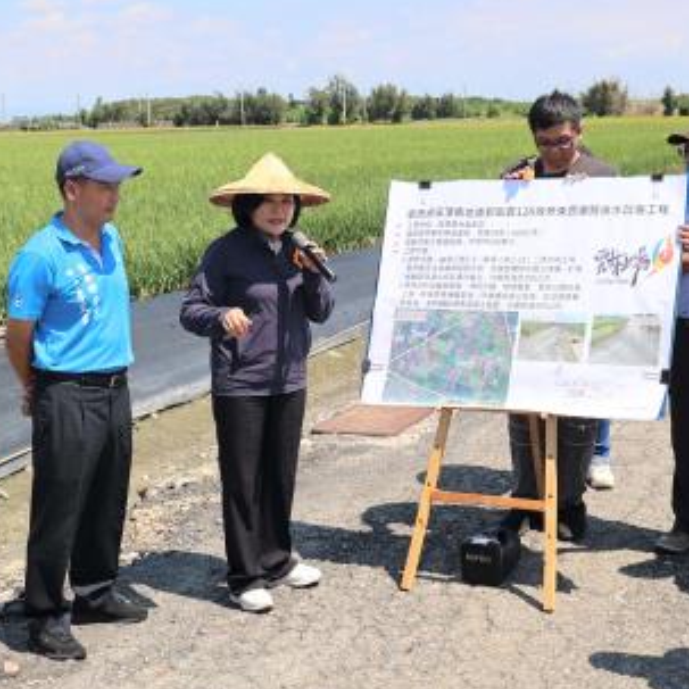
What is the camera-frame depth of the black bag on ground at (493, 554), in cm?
503.1
